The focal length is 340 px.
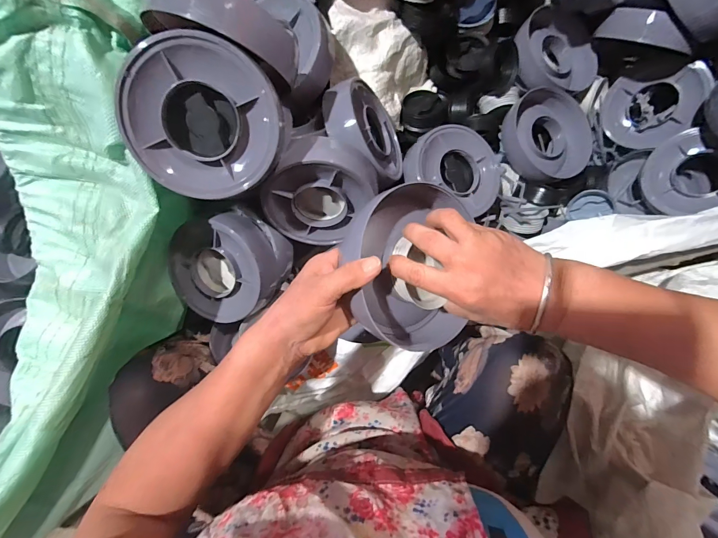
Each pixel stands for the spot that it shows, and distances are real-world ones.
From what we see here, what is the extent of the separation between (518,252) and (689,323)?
0.109 metres

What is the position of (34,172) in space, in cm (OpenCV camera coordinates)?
(-38.4, -11.4, 40.3)

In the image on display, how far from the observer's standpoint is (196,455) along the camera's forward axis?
28.3cm

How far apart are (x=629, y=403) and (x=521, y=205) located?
1.119 feet

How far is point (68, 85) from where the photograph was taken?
1.098ft

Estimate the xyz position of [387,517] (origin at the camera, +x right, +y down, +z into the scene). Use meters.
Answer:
(0.021, 0.186, 0.255)

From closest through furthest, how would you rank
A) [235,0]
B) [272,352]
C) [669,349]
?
[669,349], [272,352], [235,0]

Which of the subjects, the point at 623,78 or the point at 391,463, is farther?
the point at 623,78

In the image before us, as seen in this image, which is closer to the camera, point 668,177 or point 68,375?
point 68,375

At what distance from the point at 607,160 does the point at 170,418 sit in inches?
32.04

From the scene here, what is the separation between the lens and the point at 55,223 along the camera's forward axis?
426 millimetres

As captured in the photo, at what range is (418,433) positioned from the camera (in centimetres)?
42.7

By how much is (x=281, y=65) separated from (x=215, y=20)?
7.0 centimetres

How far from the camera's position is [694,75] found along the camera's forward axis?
1.824ft

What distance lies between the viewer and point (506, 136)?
577 mm

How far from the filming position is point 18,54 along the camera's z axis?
1.051ft

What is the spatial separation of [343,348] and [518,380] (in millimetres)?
294

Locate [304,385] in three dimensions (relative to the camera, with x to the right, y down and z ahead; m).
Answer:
(-0.099, 0.209, 0.612)

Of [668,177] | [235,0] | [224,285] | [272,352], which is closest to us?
[272,352]

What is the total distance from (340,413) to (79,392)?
30.2 centimetres

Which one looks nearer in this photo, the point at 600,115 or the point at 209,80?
the point at 209,80

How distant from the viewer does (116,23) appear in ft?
1.071

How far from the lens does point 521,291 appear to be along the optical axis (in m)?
0.258
